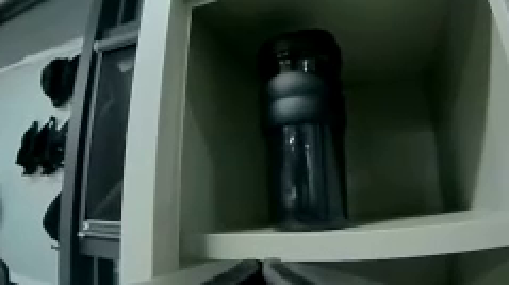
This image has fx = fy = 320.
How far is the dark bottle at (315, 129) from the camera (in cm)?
30.8
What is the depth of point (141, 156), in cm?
23.4
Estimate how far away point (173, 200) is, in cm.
23.7
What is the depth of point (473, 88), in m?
0.30
